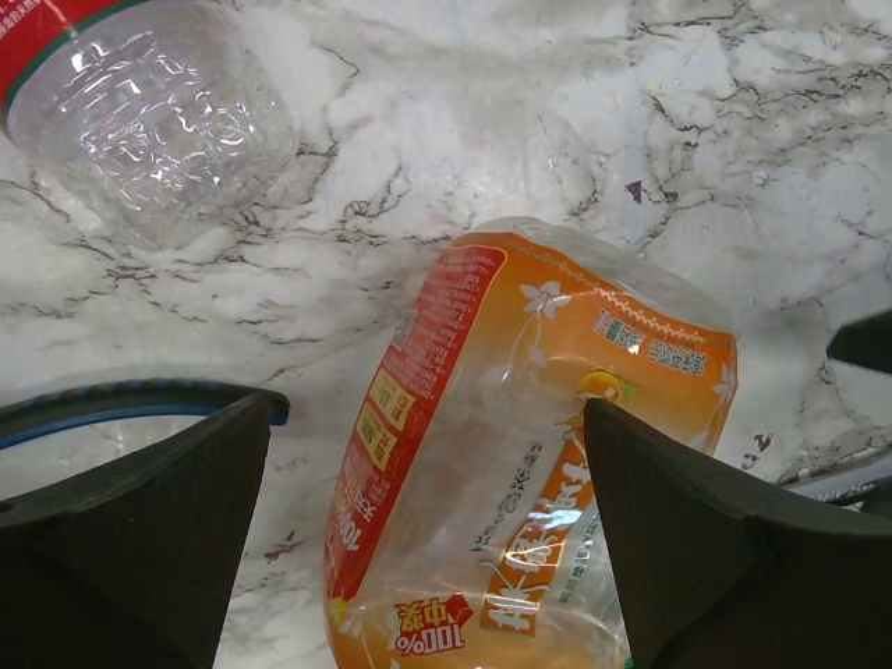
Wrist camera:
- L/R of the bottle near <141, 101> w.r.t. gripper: left
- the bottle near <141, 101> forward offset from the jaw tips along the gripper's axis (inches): 1.6
